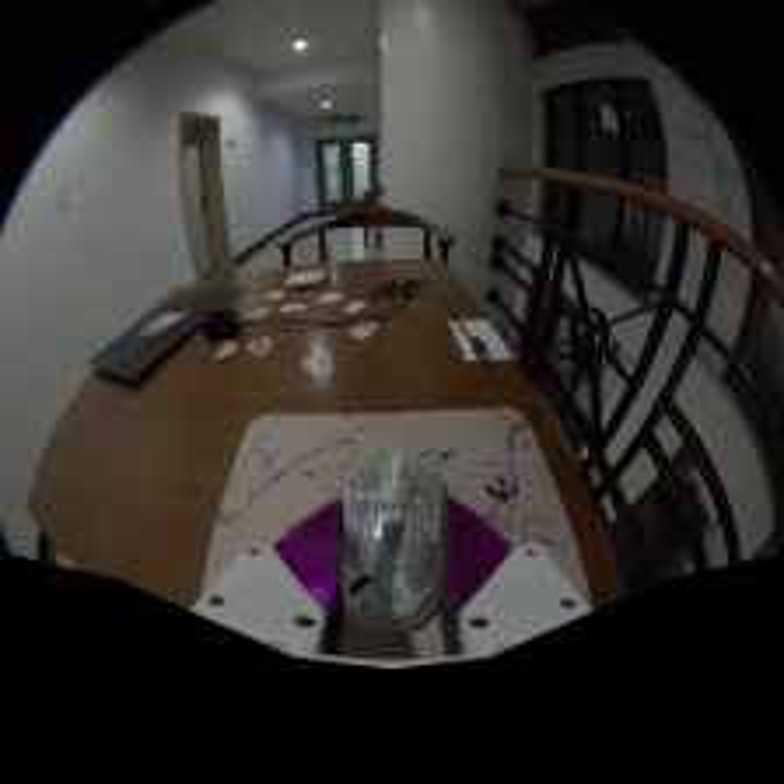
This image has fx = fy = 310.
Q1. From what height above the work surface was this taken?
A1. about 201 millimeters

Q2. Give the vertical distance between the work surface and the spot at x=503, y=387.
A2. about 0 millimeters

